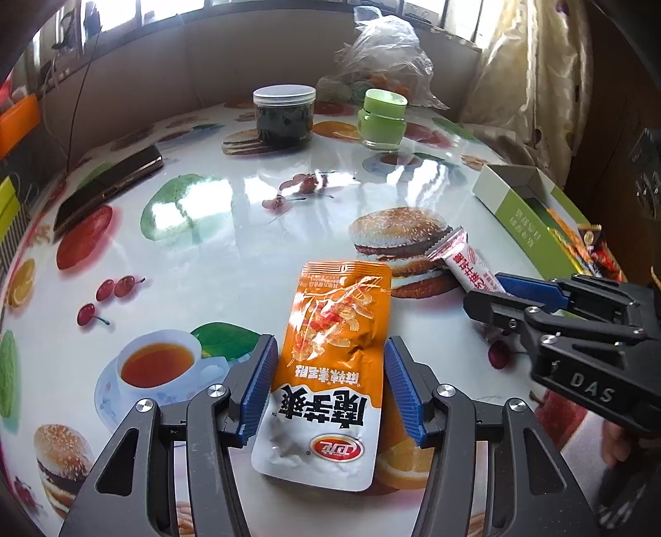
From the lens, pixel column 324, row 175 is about 0.218 meters away.
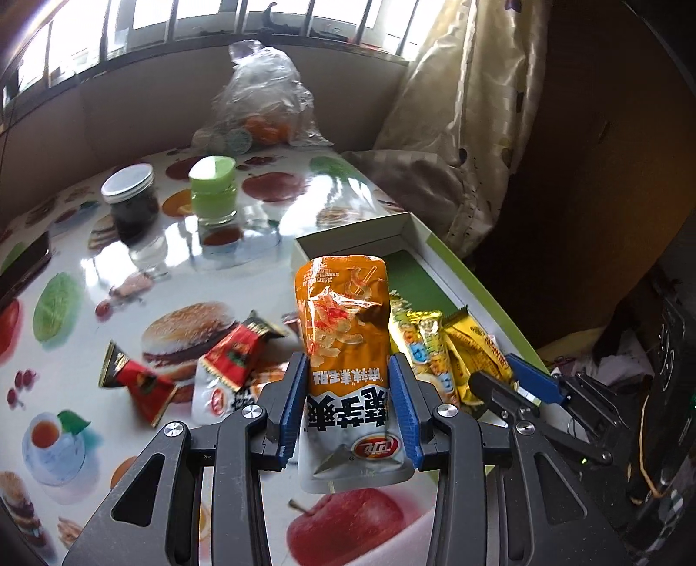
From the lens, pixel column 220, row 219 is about 0.266 meters away.
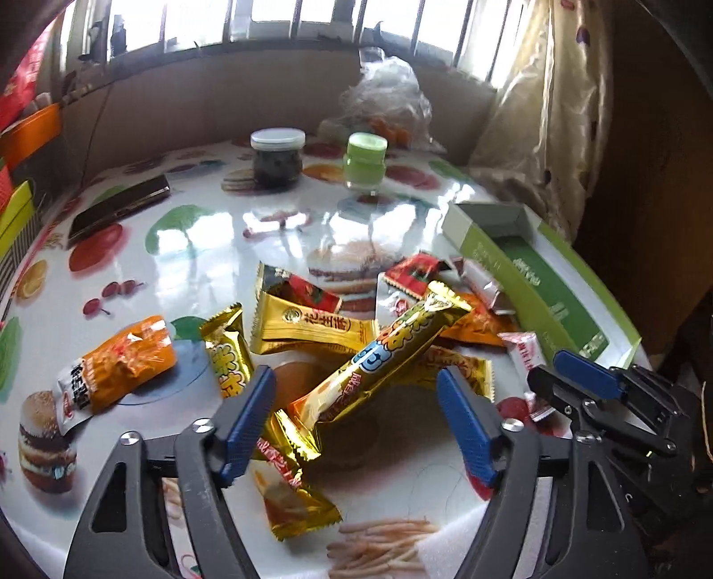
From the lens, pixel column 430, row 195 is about 0.354 meters away.
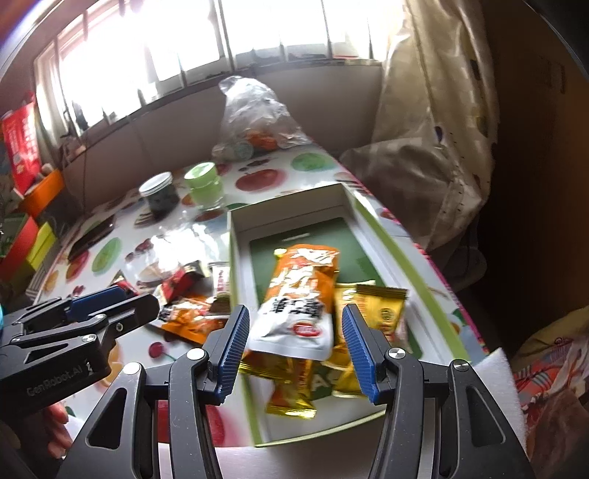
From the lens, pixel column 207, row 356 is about 0.075 meters away.
